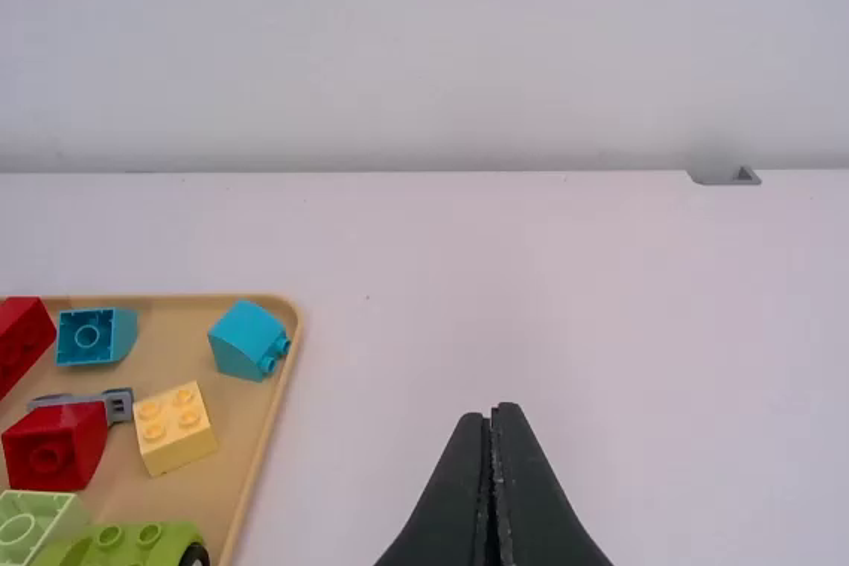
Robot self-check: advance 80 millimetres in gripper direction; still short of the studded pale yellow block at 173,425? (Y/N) Y
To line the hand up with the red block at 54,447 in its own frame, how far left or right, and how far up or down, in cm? The sideways and vertical offset from the gripper's axis to the red block at 54,447 is 20.7 centimetres left and 14.1 centimetres down.
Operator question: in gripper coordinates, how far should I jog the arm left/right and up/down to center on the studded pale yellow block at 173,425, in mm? In gripper coordinates, pointing the fingers straight at the studded pale yellow block at 173,425 calls for a shift of 160 millimetres left and 144 millimetres down.
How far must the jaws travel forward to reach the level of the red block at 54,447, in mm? Something like 129 millimetres.
